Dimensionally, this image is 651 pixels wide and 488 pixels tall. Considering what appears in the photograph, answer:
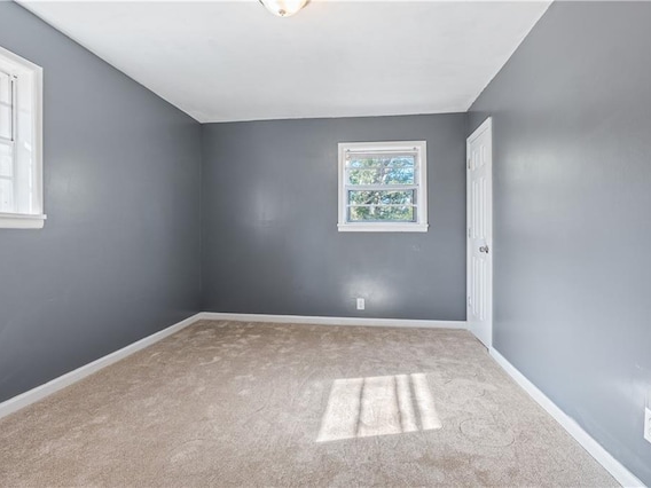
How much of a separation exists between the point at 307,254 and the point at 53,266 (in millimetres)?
2370

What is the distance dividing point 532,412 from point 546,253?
94 centimetres

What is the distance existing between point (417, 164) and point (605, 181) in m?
2.44

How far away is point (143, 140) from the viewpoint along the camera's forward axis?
10.1 ft

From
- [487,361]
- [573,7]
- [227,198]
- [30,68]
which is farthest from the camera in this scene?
[227,198]

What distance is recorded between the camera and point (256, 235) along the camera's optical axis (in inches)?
160

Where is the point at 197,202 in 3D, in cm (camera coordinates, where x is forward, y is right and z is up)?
(407, -155, 51)

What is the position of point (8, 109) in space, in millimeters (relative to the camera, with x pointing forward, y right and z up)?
(2024, -1912, 812)

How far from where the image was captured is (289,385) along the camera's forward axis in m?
2.31

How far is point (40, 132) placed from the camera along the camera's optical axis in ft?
6.85

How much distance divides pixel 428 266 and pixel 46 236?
11.2 ft

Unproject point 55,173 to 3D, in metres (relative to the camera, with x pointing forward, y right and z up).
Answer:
(2.22, -1.79, 0.47)

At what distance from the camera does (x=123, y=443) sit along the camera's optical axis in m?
1.66

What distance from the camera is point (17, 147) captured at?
2.05 meters

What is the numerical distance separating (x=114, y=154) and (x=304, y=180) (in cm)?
192

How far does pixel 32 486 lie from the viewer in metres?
1.38

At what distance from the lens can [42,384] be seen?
2.13 meters

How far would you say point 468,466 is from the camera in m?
1.49

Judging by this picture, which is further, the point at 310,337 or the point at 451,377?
the point at 310,337

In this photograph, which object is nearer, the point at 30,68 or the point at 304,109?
the point at 30,68

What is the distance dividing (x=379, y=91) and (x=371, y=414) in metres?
2.73

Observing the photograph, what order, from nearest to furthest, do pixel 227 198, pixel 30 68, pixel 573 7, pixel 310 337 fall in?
pixel 573 7
pixel 30 68
pixel 310 337
pixel 227 198

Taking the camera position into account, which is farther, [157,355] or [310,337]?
[310,337]
